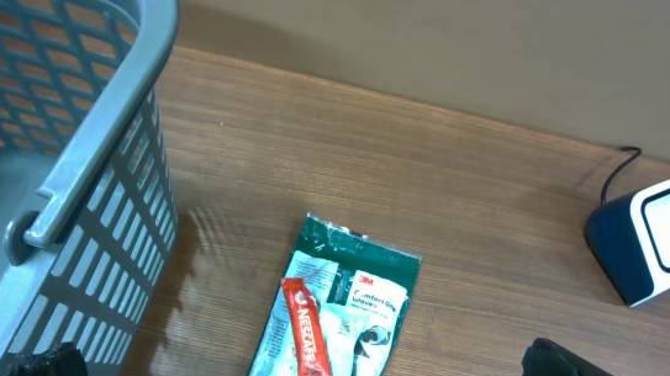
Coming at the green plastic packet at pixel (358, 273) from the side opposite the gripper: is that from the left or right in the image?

Right

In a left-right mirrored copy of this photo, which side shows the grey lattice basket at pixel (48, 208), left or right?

Right

